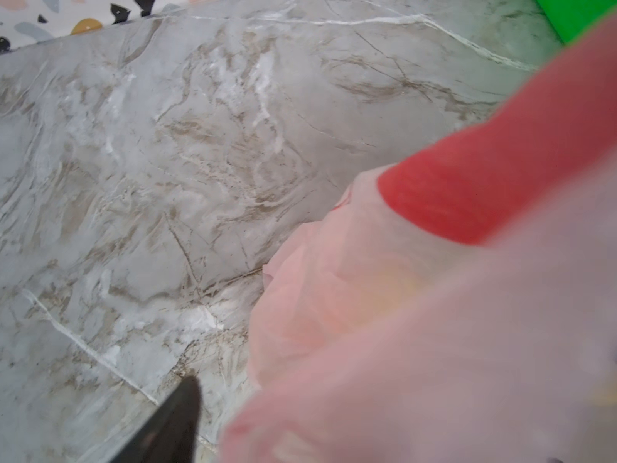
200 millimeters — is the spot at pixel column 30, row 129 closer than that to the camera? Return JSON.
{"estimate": false}
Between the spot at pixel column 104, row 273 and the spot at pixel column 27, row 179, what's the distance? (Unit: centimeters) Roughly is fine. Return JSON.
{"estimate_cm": 17}
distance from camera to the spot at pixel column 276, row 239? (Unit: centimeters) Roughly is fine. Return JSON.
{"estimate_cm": 29}
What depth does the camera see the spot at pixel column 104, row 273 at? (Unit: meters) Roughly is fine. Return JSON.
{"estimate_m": 0.27}
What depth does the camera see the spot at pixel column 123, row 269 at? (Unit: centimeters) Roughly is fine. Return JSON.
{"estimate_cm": 27}
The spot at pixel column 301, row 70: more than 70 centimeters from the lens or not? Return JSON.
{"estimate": false}
